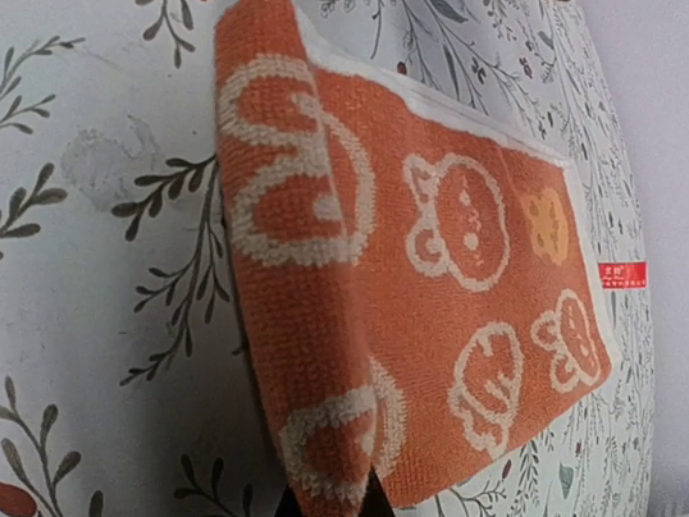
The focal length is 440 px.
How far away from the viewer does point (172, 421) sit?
0.085 meters

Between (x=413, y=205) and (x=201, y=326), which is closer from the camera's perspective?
(x=201, y=326)

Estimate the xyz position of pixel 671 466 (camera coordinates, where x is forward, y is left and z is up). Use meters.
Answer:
(0.437, -0.450, -0.288)

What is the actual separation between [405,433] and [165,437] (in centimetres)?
5.8

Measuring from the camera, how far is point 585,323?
7.83 inches

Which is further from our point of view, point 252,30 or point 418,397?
point 418,397

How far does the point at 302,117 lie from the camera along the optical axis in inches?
2.72

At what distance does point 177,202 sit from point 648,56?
620mm

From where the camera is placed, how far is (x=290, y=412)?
63mm

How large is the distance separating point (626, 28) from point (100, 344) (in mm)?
668

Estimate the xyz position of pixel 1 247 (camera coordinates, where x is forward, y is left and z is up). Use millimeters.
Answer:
(66, 65, 2)

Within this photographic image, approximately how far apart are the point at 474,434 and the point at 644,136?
1.758 feet

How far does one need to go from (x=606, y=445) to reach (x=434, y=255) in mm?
282

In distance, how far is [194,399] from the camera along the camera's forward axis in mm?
89

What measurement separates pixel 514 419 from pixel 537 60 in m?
0.255

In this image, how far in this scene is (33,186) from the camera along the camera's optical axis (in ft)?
0.233

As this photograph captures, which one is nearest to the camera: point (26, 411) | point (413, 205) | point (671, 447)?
point (26, 411)

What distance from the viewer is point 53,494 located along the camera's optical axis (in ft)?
0.212

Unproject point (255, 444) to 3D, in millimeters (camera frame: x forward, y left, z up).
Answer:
(97, 21, -45)

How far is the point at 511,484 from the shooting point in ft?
0.573

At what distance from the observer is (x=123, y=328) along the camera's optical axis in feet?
0.266

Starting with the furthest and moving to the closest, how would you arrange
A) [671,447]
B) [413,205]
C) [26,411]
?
1. [671,447]
2. [413,205]
3. [26,411]

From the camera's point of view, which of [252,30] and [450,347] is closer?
[252,30]
